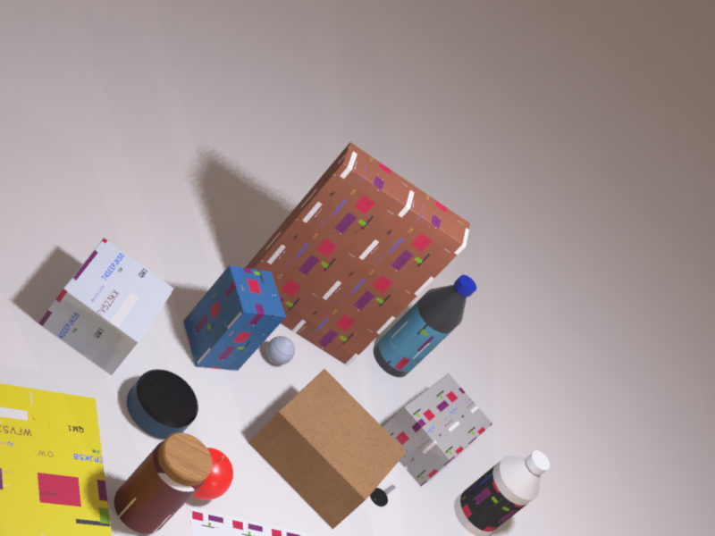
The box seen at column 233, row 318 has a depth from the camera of 5.5 ft.
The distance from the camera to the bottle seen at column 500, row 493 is 5.8 ft.
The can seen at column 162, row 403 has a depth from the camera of 5.3 ft.
